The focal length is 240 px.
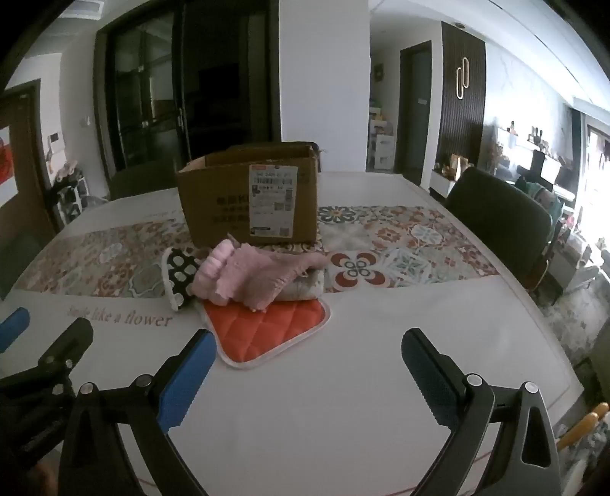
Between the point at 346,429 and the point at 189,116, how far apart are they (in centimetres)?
194.5

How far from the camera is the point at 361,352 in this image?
0.817 feet

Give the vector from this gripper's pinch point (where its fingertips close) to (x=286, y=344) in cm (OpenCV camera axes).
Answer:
(-2.6, 5.5, 12.3)

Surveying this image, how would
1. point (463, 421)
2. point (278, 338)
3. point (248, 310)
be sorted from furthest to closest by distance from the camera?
point (248, 310)
point (278, 338)
point (463, 421)

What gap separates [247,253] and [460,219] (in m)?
0.57

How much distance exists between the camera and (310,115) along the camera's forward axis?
1.34 m

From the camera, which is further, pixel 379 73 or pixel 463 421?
pixel 379 73

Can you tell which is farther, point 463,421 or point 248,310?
point 248,310

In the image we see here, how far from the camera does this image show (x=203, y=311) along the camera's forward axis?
29.0 centimetres

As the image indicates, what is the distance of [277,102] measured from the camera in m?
1.26

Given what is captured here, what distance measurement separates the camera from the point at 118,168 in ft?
4.69

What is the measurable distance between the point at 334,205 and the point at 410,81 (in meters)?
3.53

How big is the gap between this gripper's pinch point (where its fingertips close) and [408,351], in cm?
5.6

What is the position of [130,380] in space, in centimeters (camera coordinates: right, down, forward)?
(-21.8, 14.3, 19.9)

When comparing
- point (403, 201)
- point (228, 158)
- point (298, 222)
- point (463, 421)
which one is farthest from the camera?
point (403, 201)

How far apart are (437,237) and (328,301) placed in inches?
11.81

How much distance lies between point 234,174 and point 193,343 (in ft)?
1.01

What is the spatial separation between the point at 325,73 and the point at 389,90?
2.58m

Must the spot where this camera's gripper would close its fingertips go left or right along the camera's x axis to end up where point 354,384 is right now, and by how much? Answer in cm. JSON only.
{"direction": "right", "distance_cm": 4.6}

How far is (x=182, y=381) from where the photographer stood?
0.225 ft

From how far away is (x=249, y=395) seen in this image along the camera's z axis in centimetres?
20.8

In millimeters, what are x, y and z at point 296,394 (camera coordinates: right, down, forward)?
(-12, 132, 210)

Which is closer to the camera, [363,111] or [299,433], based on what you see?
[299,433]

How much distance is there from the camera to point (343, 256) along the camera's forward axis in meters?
0.39

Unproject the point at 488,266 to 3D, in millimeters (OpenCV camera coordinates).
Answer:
(356, 7, 366)

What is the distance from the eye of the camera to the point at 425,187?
256.6cm

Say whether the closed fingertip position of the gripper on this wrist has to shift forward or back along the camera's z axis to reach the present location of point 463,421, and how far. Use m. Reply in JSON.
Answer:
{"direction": "back", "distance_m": 0.085}
